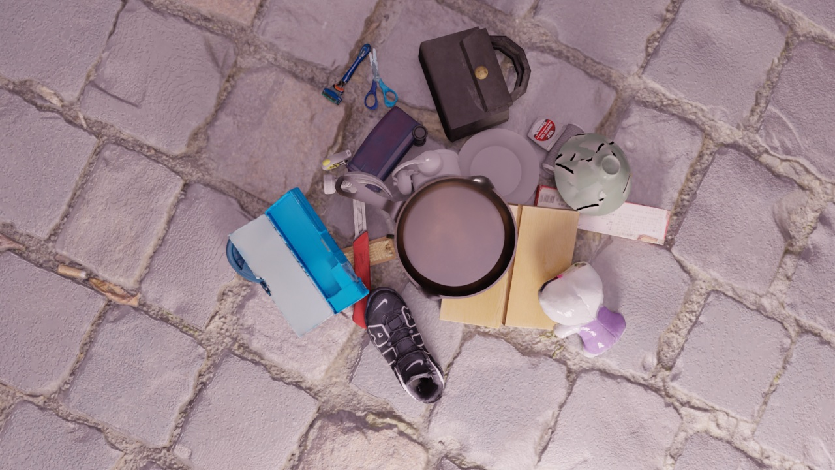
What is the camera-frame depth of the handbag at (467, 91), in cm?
119.0
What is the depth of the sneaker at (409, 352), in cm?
114.0
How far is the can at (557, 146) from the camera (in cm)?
122.4
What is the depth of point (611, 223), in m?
1.205
